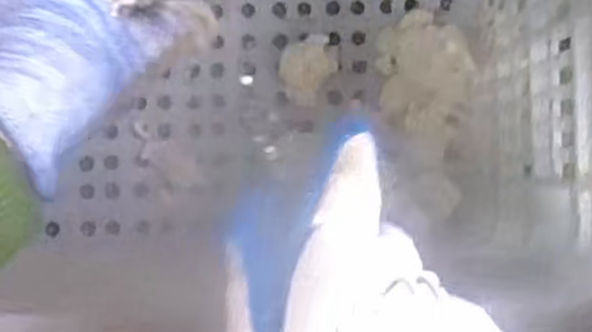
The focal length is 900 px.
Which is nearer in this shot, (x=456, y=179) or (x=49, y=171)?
(x=49, y=171)

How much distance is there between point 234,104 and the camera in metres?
0.65

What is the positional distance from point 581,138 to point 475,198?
18.9cm

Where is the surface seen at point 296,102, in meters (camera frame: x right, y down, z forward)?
(0.000, -0.045, 0.636)

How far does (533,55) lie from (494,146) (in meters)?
0.10

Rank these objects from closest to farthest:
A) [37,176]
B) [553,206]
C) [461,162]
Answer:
[37,176] < [553,206] < [461,162]

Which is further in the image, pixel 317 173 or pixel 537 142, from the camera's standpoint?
pixel 317 173

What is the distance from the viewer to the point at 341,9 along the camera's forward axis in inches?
25.65

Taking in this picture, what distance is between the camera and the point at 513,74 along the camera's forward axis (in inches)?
21.81

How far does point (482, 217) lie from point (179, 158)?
0.22 metres

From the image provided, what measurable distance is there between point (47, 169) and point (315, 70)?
337 mm

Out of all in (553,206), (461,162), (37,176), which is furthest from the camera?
(461,162)

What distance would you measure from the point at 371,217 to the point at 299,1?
0.41m

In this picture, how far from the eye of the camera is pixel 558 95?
474 mm

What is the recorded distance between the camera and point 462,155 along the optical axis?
637mm

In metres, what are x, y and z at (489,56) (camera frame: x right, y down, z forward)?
(0.128, -0.072, 0.599)

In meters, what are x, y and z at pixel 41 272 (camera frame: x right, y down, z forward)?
(-0.182, 0.076, 0.641)

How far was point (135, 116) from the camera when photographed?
2.119 feet

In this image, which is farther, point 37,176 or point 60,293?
point 60,293

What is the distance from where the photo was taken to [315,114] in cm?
65.1

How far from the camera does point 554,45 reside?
475 mm

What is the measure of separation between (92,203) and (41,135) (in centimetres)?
34.5

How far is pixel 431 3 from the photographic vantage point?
65.3 cm
